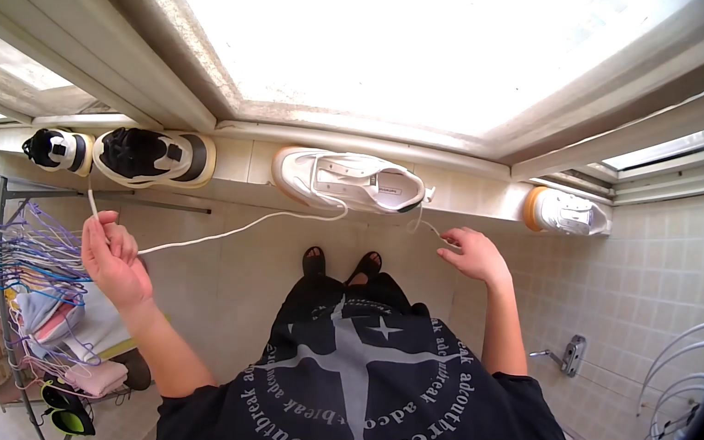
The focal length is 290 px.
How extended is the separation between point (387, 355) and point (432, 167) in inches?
14.03

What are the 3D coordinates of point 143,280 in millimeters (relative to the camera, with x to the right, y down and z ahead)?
(-260, 85, 285)

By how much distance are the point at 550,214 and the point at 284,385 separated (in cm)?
56.7

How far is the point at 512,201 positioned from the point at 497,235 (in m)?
0.724

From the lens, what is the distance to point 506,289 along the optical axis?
0.426m

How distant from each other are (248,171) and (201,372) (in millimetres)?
370

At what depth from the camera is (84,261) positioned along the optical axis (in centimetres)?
22.1

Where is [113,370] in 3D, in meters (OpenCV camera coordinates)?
(-0.722, 0.513, 0.565)

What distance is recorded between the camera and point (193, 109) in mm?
362

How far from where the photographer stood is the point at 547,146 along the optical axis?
1.170 feet

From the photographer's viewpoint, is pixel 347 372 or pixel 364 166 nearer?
pixel 347 372

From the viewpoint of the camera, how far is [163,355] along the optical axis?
266mm

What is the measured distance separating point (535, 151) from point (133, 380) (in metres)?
1.568

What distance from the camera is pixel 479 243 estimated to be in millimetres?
472

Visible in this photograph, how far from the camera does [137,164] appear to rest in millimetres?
348

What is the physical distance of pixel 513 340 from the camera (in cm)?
41.1

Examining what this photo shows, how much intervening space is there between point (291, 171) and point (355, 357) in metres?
0.295

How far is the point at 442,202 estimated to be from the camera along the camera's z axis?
538 mm

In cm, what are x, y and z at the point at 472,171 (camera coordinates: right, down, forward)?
(24.4, -9.2, 52.9)

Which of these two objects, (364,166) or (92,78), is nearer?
(92,78)
